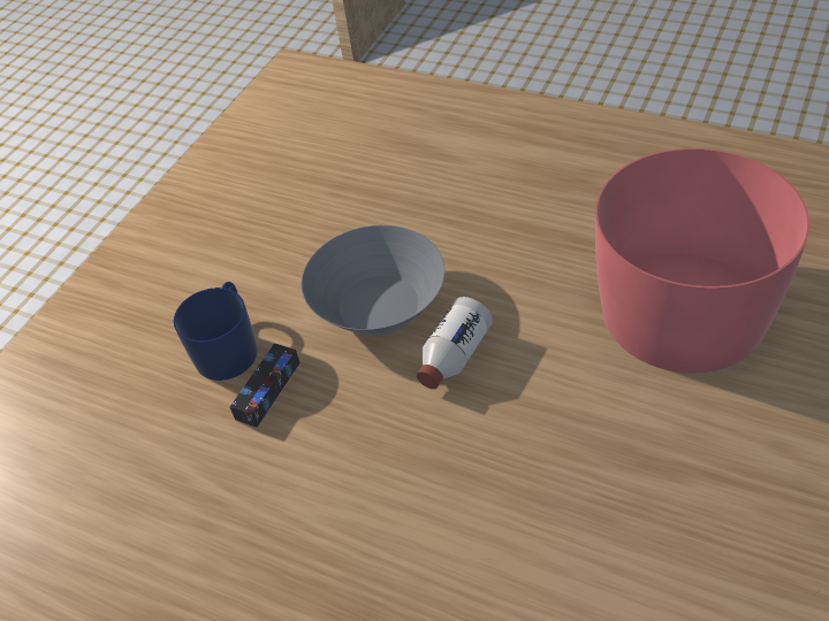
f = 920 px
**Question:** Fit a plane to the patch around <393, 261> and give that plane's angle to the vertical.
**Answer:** 36°

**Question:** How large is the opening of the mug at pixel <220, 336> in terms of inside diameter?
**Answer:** 8.6 centimeters

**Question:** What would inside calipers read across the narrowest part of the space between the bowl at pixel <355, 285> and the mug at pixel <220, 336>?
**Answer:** 7.3 centimeters

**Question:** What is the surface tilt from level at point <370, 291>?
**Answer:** 0°

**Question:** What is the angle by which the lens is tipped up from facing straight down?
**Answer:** 42°

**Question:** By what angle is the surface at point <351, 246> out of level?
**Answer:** 57°

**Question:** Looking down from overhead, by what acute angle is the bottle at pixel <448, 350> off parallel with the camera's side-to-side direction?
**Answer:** 60°

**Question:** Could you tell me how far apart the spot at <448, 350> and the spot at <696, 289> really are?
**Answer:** 29.6 centimeters

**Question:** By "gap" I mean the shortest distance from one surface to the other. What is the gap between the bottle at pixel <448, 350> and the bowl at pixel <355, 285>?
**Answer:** 2.3 centimeters

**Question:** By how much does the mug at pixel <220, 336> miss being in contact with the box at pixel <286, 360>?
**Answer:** 2.5 centimeters

